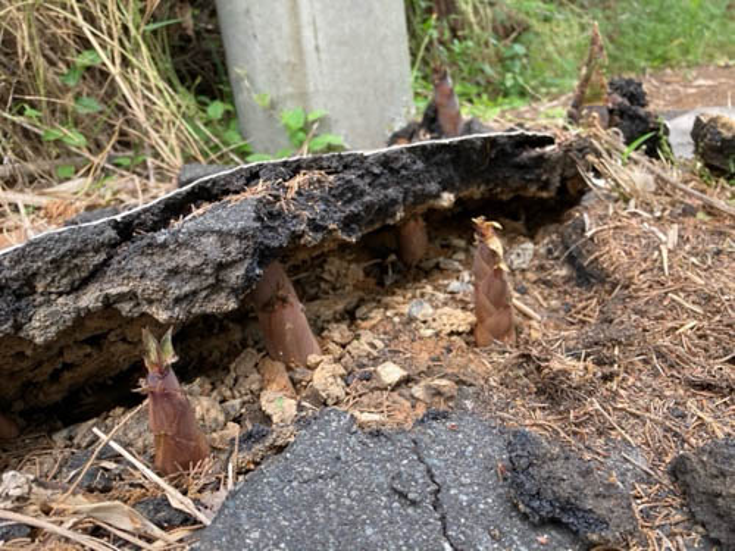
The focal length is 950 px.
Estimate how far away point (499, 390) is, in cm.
100.6
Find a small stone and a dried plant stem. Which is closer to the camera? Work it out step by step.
Small stone: pixel (453, 321), depth ≈ 112.3 cm
Dried plant stem: pixel (158, 481), depth ≈ 90.9 cm
Compare the depths: 90.9 < 112.3
Closer: dried plant stem
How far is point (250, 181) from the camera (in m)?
1.057
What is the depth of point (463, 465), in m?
0.897
